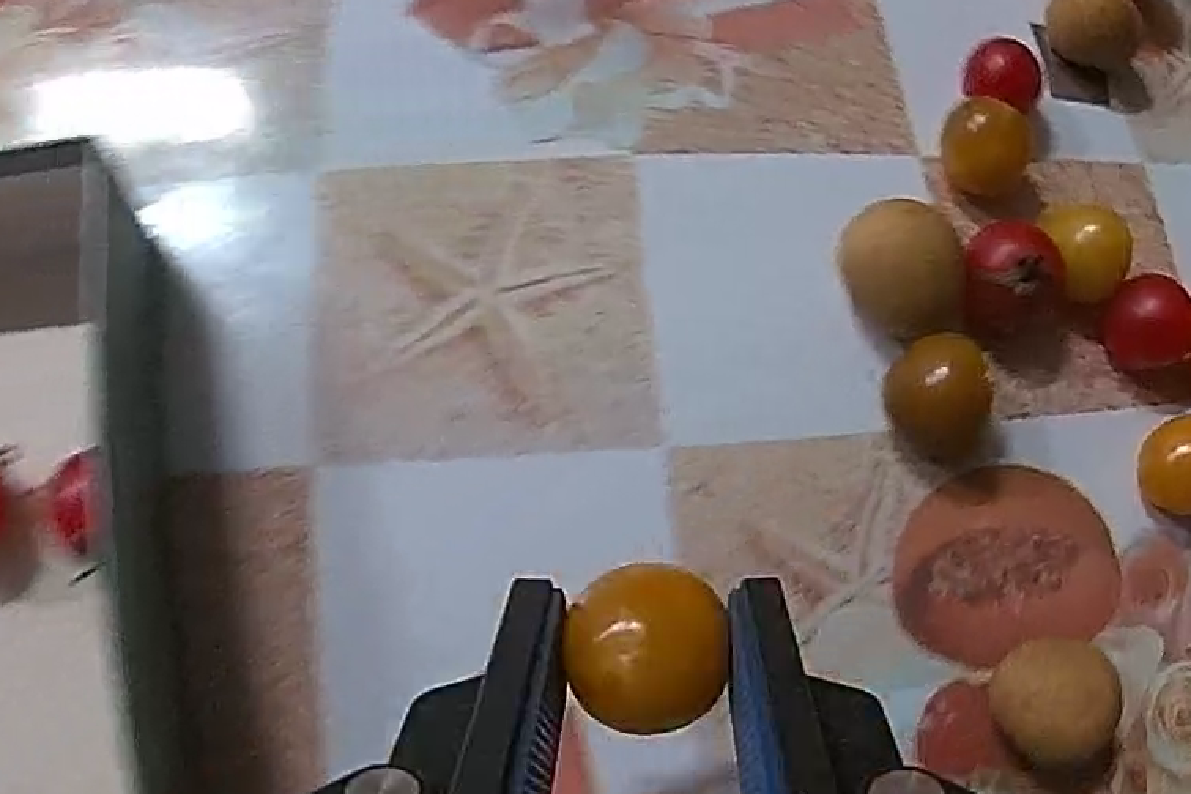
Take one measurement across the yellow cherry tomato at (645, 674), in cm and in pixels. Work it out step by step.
Real span ≈ 2.2 cm
Opposite edges: (645, 563), (645, 736)
Span in the image = 736 − 563 = 173 px
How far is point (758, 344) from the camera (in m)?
0.193
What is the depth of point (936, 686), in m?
0.173
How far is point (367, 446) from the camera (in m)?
0.176
